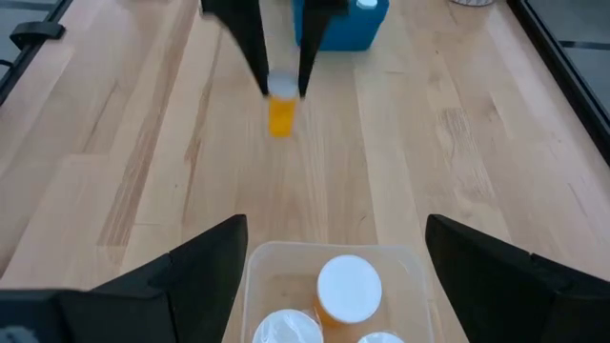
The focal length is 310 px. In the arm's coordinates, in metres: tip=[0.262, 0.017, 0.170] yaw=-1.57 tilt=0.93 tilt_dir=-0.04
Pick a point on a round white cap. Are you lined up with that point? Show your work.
Round white cap: at (350, 291)
Spot straight below the gripper: (314, 293)
Gap right in the image ≈ 0.024 m
Gap up in the image ≈ 0.002 m
Image right, in the arm's axes = (cos(yaw), sin(yaw)) = (cos(-1.57), sin(-1.57)) = (0.001, -1.000)
Image up, in the arm's axes = (-sin(yaw), cos(yaw)) = (1.000, 0.001)
Move = gap right · image right + gap up · image up = 0.024 · (0.001, -1.000) + 0.002 · (1.000, 0.001) = (0.002, -0.024) m
Goal = tip + move = (0.262, 0.017) + (0.002, -0.024) = (0.264, -0.007) m
Length of the move = √(0.002² + (-0.024)²) = 0.024 m
Lined up (within 0.02 m)? 0.024 ≥ 0.02, so no
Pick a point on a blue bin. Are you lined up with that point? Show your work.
Blue bin: at (353, 29)
Spot straight below the gripper: (314, 293)
Gap right in the image ≈ 0.058 m
Gap up in the image ≈ 0.341 m
Image right, in the arm's axes = (cos(yaw), sin(yaw)) = (cos(-1.57), sin(-1.57)) = (0.001, -1.000)
Image up, in the arm's axes = (-sin(yaw), cos(yaw)) = (1.000, 0.001)
Move = gap right · image right + gap up · image up = 0.058 · (0.001, -1.000) + 0.341 · (1.000, 0.001) = (0.341, -0.058) m
Goal = tip + move = (0.262, 0.017) + (0.341, -0.058) = (0.603, -0.041) m
Length of the move = √(0.341² + (-0.058)²) = 0.346 m
Lined up (within 0.02 m)? 0.346 ≥ 0.02, so no
